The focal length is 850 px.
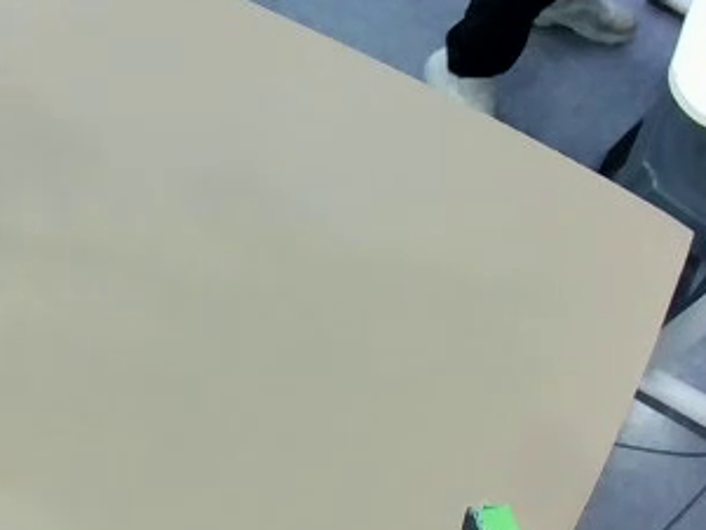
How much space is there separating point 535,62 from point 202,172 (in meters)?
1.38

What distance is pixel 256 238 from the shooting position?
0.71m

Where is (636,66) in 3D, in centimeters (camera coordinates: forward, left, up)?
(195.9, -70.0, 47.6)

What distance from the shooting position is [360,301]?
0.70 metres

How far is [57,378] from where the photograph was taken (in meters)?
0.65

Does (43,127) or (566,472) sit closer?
(566,472)

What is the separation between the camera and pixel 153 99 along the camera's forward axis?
0.76m

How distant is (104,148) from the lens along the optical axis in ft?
2.40

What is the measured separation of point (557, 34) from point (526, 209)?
4.454 feet

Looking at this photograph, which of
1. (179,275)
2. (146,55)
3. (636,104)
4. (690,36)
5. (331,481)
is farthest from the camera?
(636,104)

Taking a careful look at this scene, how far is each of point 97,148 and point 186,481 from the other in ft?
1.01

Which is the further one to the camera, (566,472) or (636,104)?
(636,104)

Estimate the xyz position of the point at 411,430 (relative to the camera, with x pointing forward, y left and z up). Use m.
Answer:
(0.667, -0.048, -0.131)

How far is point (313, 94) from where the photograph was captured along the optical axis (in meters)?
0.78

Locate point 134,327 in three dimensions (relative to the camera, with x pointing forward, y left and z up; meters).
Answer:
(0.673, 0.177, -0.051)

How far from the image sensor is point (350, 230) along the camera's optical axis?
0.73 m

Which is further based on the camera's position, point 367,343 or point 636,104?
point 636,104

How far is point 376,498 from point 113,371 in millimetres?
232

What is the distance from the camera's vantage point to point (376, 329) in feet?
2.28

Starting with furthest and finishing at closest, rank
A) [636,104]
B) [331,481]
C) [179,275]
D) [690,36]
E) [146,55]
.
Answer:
[636,104]
[690,36]
[146,55]
[179,275]
[331,481]

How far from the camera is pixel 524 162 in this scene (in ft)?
2.54

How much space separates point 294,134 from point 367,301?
0.17 metres

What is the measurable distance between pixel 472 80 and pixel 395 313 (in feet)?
3.91
